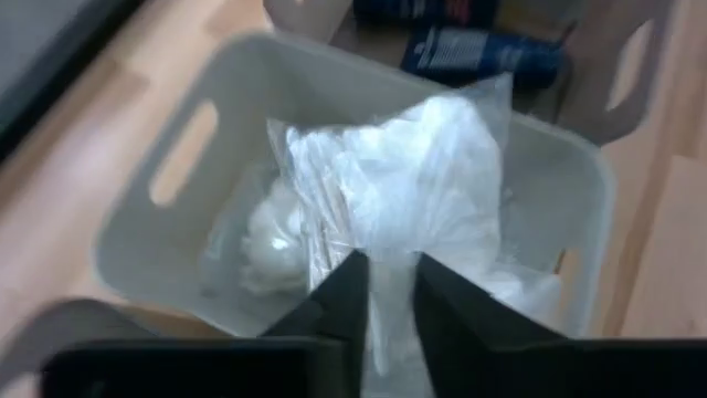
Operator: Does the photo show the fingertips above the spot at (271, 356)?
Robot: Yes.
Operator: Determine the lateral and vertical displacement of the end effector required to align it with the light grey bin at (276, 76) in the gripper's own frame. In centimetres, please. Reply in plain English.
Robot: Approximately 5.5 cm left and 5.3 cm up.
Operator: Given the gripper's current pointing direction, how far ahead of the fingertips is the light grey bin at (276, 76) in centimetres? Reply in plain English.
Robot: About 11.3 cm.
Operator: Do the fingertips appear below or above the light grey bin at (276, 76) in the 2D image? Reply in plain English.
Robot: The fingertips appear below the light grey bin at (276, 76) in the 2D image.
